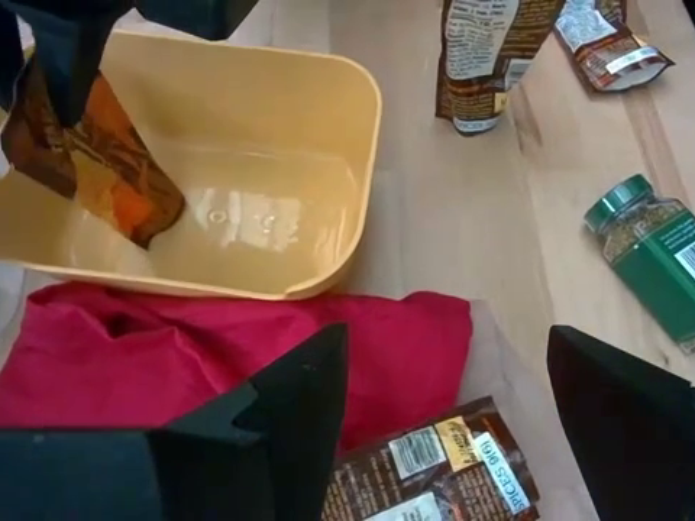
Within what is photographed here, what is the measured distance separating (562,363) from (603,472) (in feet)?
0.072

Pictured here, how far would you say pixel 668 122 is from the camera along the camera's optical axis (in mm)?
347

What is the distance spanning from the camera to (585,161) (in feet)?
1.094

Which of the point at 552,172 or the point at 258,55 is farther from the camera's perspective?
the point at 552,172

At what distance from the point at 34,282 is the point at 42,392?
76mm

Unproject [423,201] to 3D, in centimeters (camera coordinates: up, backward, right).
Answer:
(4.1, -32.3, 5.3)

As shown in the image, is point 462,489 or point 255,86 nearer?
point 462,489

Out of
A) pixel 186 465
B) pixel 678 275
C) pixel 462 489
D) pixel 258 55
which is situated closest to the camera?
pixel 186 465

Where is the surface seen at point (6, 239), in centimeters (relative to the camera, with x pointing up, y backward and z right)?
(1.1, -26.5, -18.0)

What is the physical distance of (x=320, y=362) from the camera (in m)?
0.084

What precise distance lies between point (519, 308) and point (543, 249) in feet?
0.157

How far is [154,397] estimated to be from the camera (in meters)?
0.260

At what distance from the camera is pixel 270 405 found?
68mm

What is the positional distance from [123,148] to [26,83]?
66 millimetres

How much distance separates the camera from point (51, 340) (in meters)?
0.267

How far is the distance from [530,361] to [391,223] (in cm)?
12.6

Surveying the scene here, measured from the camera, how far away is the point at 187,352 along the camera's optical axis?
0.861 ft

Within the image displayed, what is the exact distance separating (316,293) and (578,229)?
193 millimetres

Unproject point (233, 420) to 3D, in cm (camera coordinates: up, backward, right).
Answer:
(-2.1, -6.4, -1.5)

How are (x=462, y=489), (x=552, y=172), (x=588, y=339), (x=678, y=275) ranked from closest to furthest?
(x=588, y=339), (x=462, y=489), (x=678, y=275), (x=552, y=172)

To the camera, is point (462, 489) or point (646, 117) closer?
point (462, 489)

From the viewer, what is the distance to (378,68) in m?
0.379

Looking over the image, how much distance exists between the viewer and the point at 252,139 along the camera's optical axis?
340 millimetres
